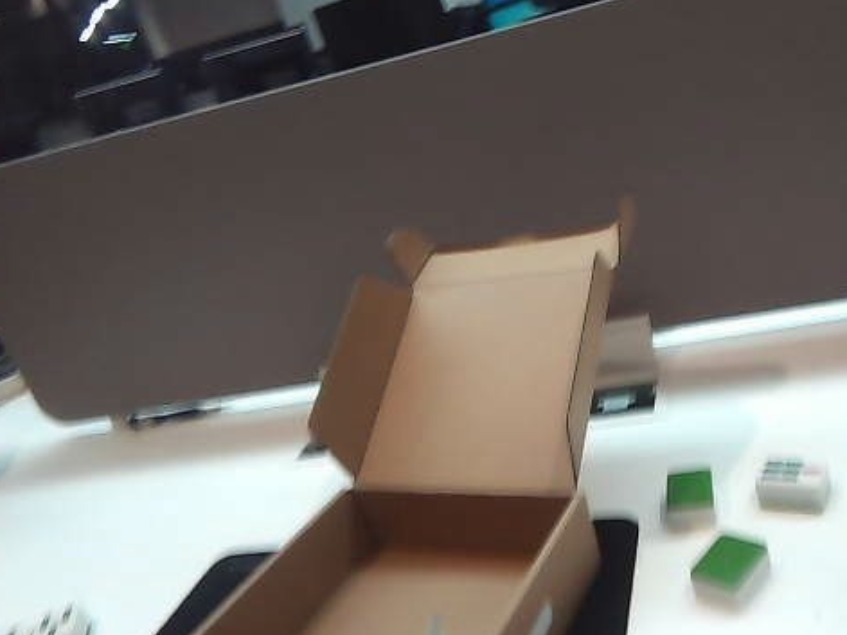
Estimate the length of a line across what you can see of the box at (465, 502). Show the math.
Actual size ≈ 23.2 cm
Edges: (310, 425), (596, 567)
Size in pixels = sqrt((596 - 310)^2 + (567 - 425)^2) = 319 px
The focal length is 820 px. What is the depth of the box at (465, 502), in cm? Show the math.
Depth = focal length * actual size / size in pixels = 820 * 23.2 / 319 = 59.6 cm
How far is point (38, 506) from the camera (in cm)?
89.4
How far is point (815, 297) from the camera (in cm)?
79.2
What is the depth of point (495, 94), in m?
0.740
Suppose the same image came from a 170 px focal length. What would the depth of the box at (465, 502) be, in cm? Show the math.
Depth = focal length * actual size / size in pixels = 170 * 23.2 / 319 = 12.4 cm
